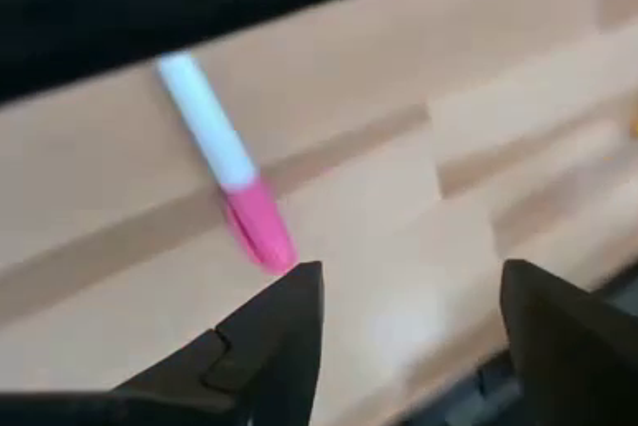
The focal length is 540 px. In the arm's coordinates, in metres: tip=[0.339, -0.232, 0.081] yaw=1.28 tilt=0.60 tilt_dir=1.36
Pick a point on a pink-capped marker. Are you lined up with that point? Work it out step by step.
Pink-capped marker: at (226, 165)
Where the gripper would land if lowered straight down: (263, 193)
Error right in the image ~ -0.012 m
Error up in the image ~ 0.011 m
Image right, in the arm's axes = (cos(yaw), sin(yaw)) = (cos(1.28), sin(1.28)) = (0.287, 0.958)
Image up, in the arm's axes = (-sin(yaw), cos(yaw)) = (-0.958, 0.287)
Move = error right * image right + error up * image up = -0.012 * (0.287, 0.958) + 0.011 * (-0.958, 0.287) = (-0.014, -0.008) m
Goal = tip + move = (0.339, -0.232) + (-0.014, -0.008) = (0.325, -0.240) m
Distance to move = sqrt((-0.014)**2 + (-0.008)**2) = 0.016 m
Lined up (within 0.02 m)? 0.016 < 0.02, so yes
